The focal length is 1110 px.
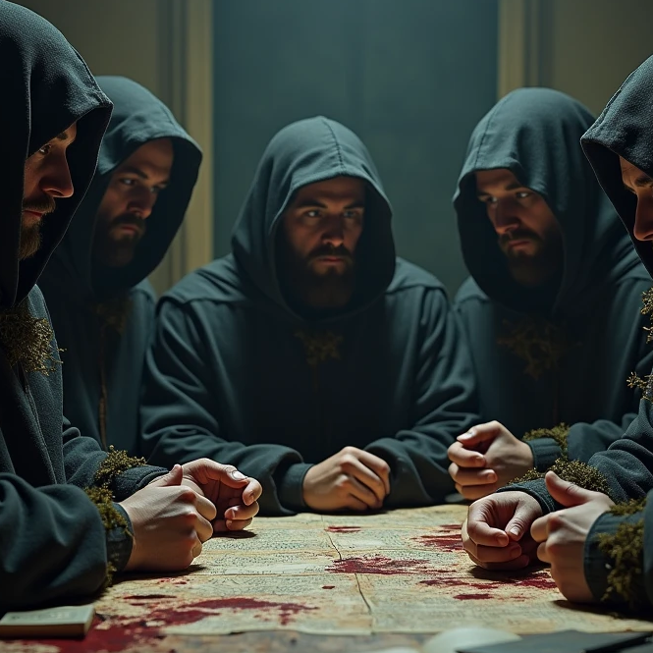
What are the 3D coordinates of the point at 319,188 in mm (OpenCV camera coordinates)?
(-26, -528, 4280)

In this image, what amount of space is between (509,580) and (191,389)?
1.84m

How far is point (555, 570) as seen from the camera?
2166 millimetres

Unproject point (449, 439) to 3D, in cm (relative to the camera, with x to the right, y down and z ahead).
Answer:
(43, 40, 389)

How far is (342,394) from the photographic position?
13.6ft

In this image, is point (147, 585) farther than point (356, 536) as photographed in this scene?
No

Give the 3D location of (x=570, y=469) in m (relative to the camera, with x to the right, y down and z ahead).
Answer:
(0.64, 0.38, 2.91)

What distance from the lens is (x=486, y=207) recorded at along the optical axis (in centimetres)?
445

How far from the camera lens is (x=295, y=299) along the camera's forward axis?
170 inches

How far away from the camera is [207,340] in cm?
413

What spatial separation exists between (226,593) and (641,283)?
86.6 inches

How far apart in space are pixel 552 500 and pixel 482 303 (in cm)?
183

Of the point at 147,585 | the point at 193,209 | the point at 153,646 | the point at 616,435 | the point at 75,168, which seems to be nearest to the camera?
the point at 153,646

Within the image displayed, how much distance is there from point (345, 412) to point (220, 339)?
0.54m

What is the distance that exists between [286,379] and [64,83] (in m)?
1.83

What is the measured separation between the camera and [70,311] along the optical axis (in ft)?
13.0

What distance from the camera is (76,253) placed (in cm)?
398

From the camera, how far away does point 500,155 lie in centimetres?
416

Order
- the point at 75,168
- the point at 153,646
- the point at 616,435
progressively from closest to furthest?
the point at 153,646, the point at 75,168, the point at 616,435

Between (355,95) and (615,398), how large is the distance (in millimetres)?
2930

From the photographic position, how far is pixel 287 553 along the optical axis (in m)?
2.78

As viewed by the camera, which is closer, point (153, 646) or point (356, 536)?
point (153, 646)

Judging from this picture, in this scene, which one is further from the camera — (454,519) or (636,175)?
(454,519)
